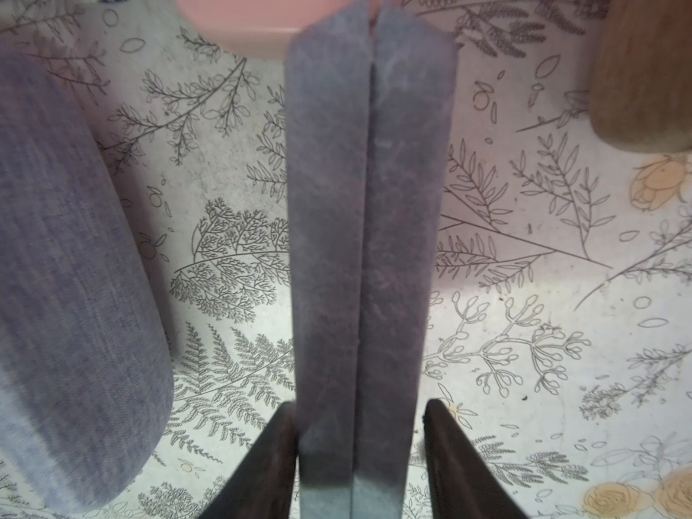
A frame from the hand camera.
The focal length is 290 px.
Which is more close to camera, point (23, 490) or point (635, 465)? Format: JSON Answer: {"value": "point (635, 465)"}
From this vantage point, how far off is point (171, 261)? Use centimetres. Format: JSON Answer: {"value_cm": 13.9}
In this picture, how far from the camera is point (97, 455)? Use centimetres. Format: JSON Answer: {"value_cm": 11.7}
